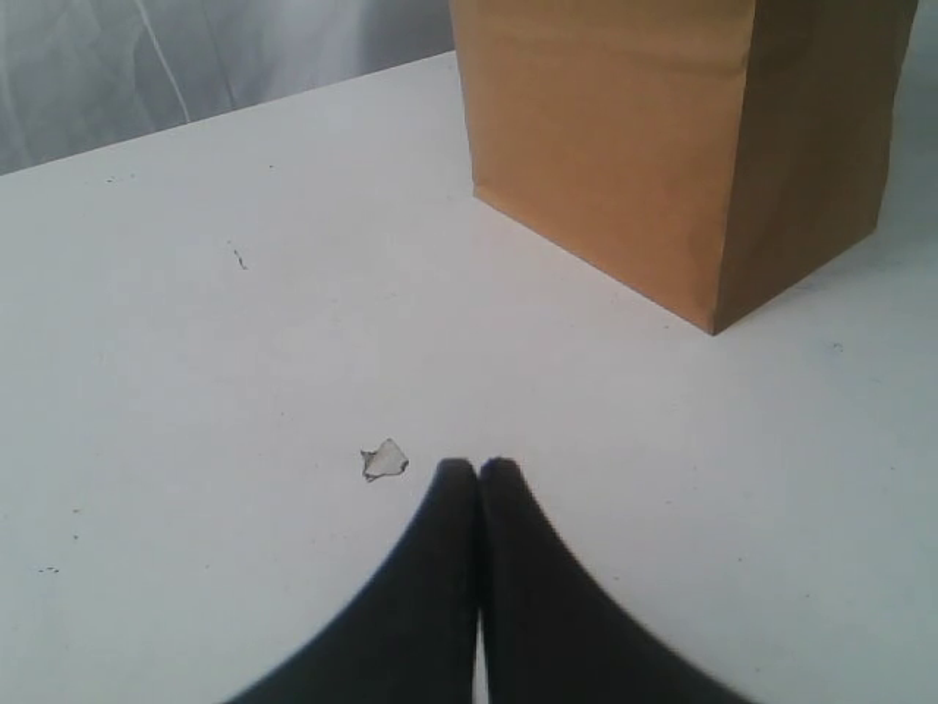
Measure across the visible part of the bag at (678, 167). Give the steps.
Actual size ≈ 23.7 cm
Edge pixels: (472, 167), (887, 167)
Size in pixels = 887 − 472 = 415 px
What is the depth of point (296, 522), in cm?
30.2
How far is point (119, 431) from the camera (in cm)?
36.0
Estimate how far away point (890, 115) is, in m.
0.360
